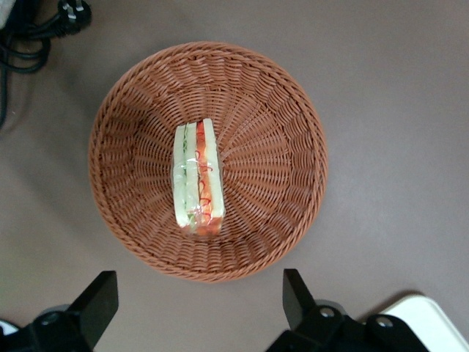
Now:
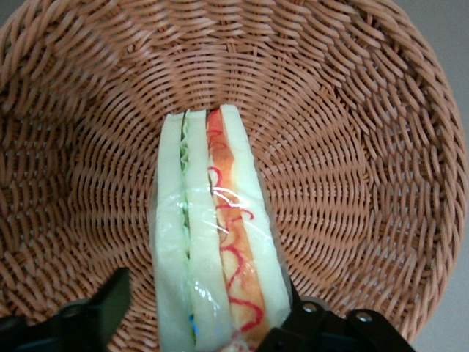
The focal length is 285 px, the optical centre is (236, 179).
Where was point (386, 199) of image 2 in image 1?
[296, 161]
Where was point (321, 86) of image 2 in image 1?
[257, 103]
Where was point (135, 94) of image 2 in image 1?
[161, 116]
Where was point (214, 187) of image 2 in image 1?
[197, 159]
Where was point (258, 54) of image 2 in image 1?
[221, 90]
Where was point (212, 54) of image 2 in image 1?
[198, 92]
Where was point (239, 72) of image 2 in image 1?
[212, 100]
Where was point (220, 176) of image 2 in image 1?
[199, 154]
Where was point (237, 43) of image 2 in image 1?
[210, 85]
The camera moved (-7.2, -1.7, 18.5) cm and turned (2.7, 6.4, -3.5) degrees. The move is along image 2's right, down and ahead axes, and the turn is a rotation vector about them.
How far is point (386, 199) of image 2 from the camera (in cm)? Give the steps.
In image 1: (296, 161)
Lens distortion: small
Without the rotation = (296, 161) rotated by (-2.7, -6.4, 3.5) degrees = (264, 177)
Parallax in x = 264 − 386 = -122 px
Pixels from centre = 264 − 236 = 28 px
Depth = (focal length × move right − pixels from centre × move ahead) ÷ parallax = (285 × (-7.2) − 28 × 18.5) ÷ (-122) = (-2052 − 518) ÷ (-122) = -2570 ÷ (-122) = 21.1 cm
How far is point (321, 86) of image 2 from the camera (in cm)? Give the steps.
In image 1: (257, 103)
Lens distortion: small
Without the rotation = (257, 103) rotated by (-2.7, -6.4, 3.5) degrees = (229, 118)
Parallax in x = 229 − 321 = -92 px
Pixels from centre = 229 − 236 = -7 px
Depth = (focal length × move right − pixels from centre × move ahead) ÷ parallax = (285 × (-7.2) − (-7) × 18.5) ÷ (-92) = (-2052 − (-129.5)) ÷ (-92) = -1922.5 ÷ (-92) = 20.9 cm
